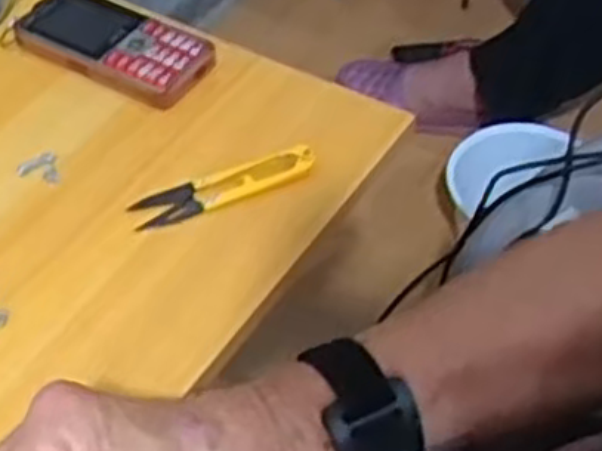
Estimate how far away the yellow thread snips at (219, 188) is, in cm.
55.0
